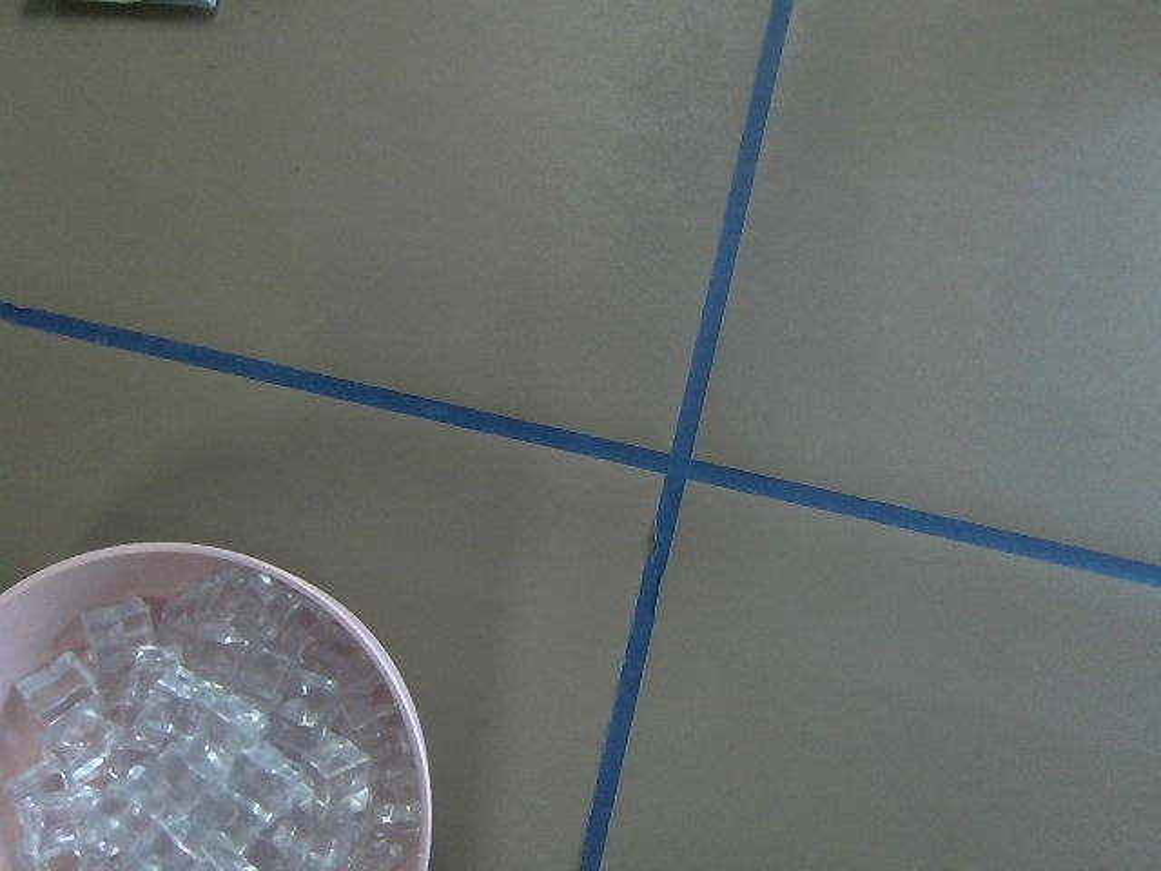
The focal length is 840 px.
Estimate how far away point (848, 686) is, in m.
0.401
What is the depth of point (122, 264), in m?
0.419
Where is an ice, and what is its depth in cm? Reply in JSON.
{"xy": [62, 685], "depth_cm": 35.4}
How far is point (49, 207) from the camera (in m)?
0.422
